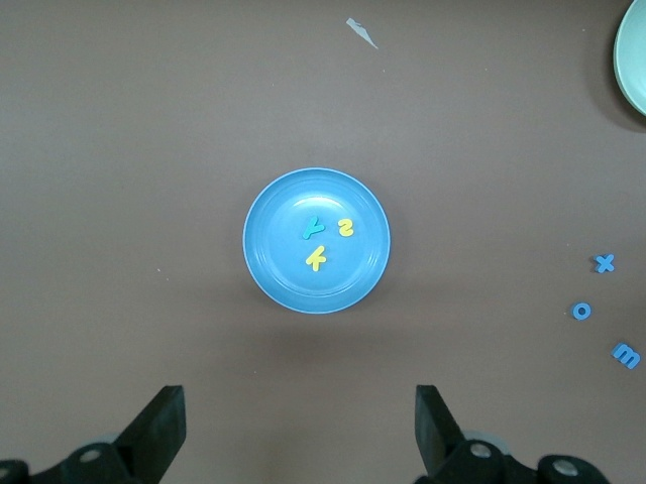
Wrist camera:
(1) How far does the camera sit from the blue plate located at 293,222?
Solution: Looking through the camera, the blue plate located at 293,222 is about 0.537m away.
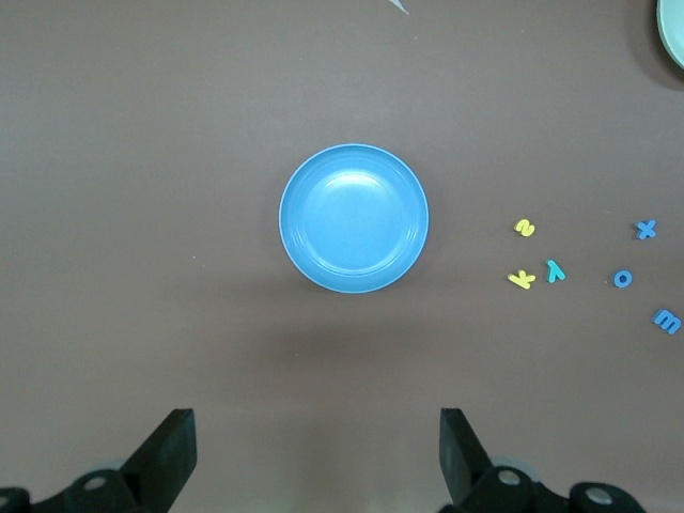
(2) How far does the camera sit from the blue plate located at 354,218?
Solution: Looking through the camera, the blue plate located at 354,218 is about 0.562m away.
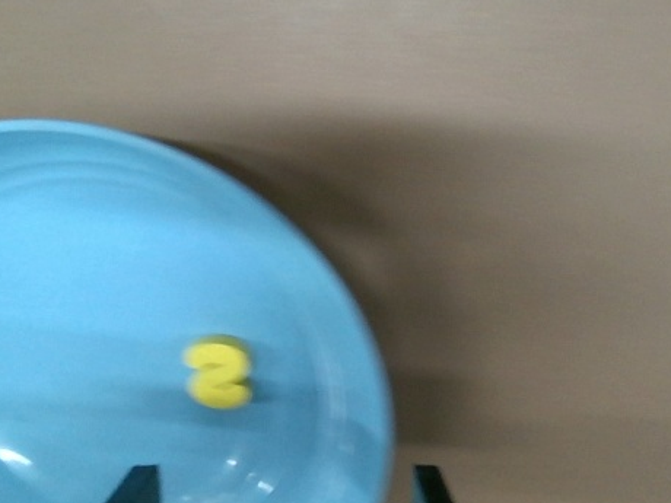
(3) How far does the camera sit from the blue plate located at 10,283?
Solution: Looking through the camera, the blue plate located at 10,283 is about 0.180m away.
